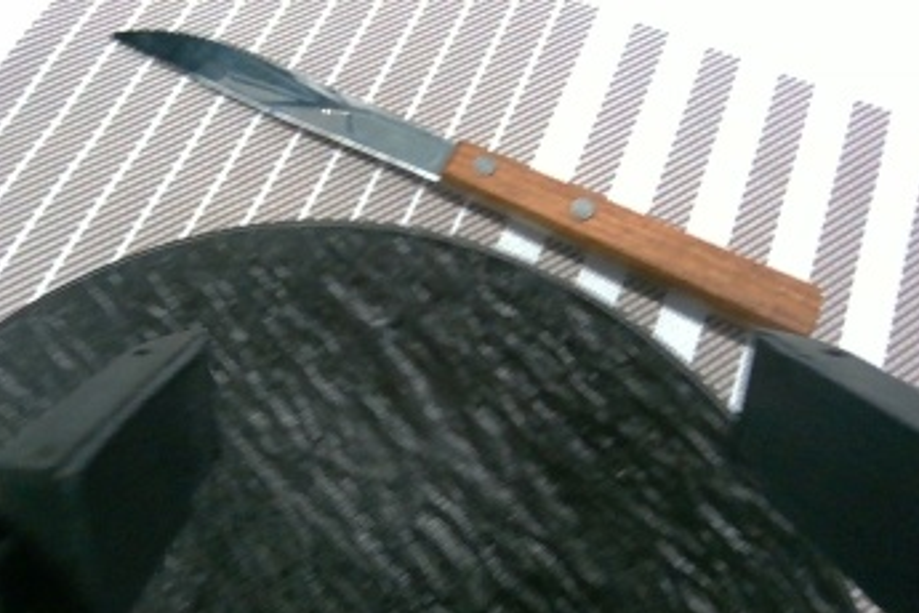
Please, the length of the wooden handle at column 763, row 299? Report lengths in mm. 95 mm
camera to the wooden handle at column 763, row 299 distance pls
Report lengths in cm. 13.6 cm
